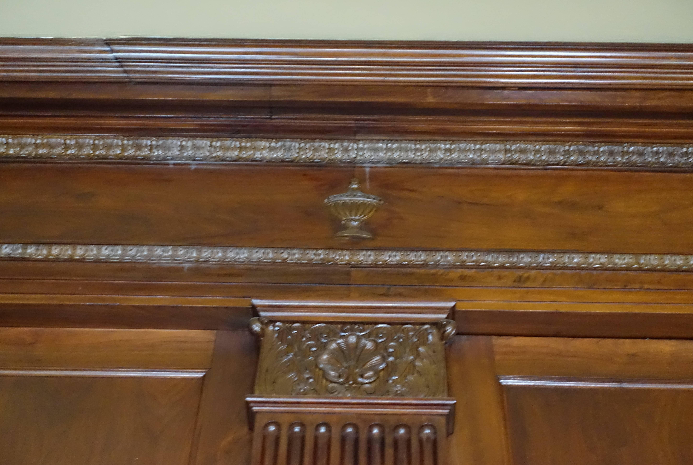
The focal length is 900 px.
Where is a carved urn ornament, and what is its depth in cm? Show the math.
Position in the image: (353, 210)
Opposite edges: (353, 179), (354, 237)
Span in the image = sqrt((354 - 353)^2 + (237 - 179)^2) = 58 px
Actual span: about 9.5 cm
Distance from the camera = focal length * actual span / span in the image = 900 * 9.5 / 58 = 147.4 cm
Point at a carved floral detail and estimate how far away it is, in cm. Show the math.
Position in the image: (352, 360)
Opposite edges: (260, 358), (443, 360)
Span in the image = sqrt((443 - 260)^2 + (360 - 358)^2) = 183 px
Actual span: about 28.3 cm
Distance from the camera = focal length * actual span / span in the image = 900 * 28.3 / 183 = 139.2 cm
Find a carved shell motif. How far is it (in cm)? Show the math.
Position in the image: (351, 362)
Opposite edges: (318, 366), (384, 357)
Span in the image = sqrt((384 - 318)^2 + (366 - 357)^2) = 67 px
Actual span: about 10.4 cm
Distance from the camera = focal length * actual span / span in the image = 900 * 10.4 / 67 = 139.7 cm
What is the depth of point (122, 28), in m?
1.638
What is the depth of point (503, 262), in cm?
146.2
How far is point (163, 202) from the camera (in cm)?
152.5
